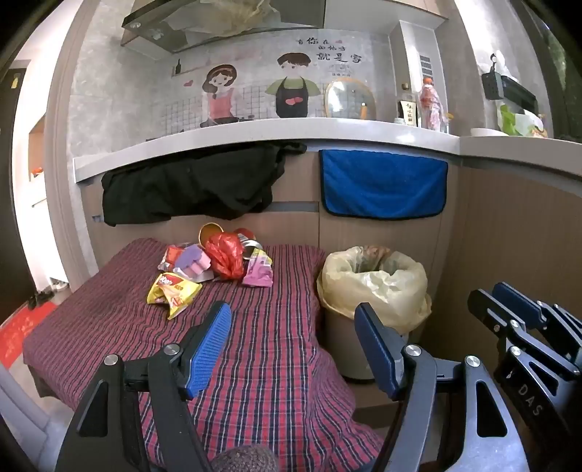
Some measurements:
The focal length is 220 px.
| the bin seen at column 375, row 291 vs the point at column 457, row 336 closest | The bin seen at column 375, row 291 |
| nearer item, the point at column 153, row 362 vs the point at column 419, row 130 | The point at column 153, row 362 |
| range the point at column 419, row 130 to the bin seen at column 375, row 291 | 0.414 m |
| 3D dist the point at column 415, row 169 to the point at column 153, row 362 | 0.617 m |
